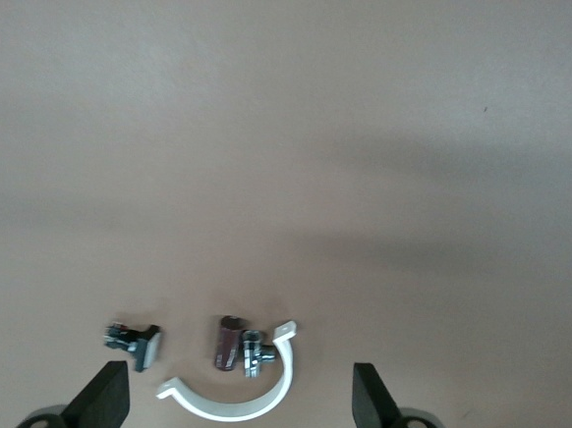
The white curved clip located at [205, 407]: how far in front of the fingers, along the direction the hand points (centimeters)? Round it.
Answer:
Still 31 centimeters.
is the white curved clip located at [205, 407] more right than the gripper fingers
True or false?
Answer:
false
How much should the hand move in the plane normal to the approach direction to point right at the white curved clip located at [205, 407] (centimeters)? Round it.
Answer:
Move 7 centimeters to the left and 19 centimeters down.
